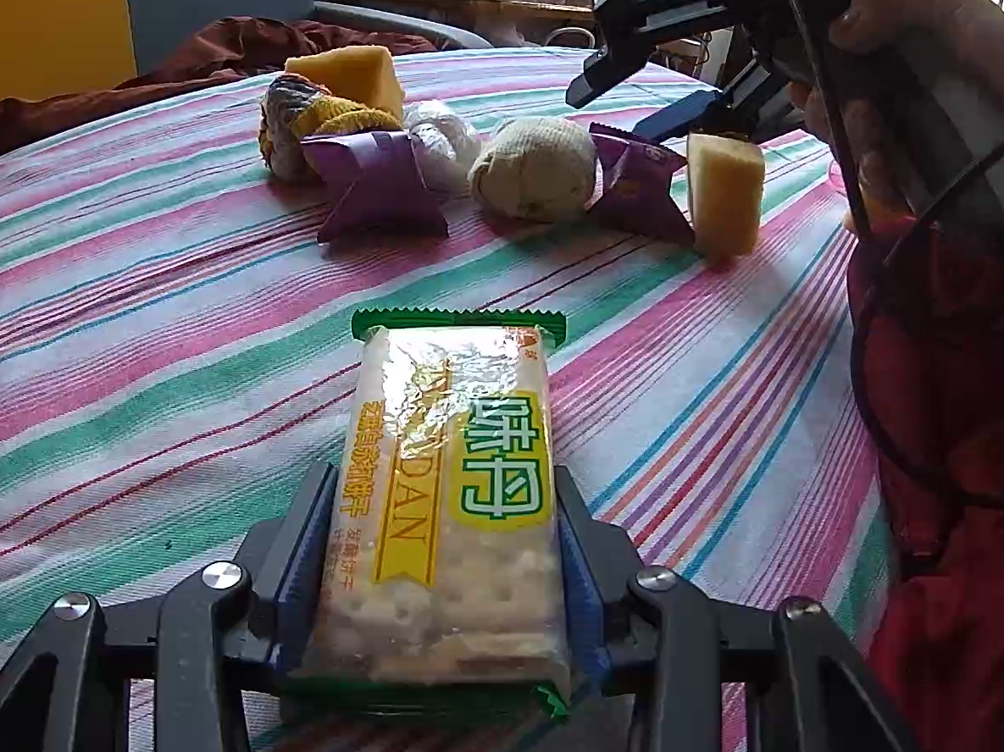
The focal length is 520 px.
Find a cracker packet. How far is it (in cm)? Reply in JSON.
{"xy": [441, 575], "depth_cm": 8.8}
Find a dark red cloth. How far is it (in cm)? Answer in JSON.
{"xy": [230, 51], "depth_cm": 51.1}
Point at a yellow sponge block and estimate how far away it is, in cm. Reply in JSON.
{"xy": [724, 166], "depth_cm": 19.9}
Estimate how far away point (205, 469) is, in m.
0.123
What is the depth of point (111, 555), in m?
0.100
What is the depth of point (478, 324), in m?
0.142
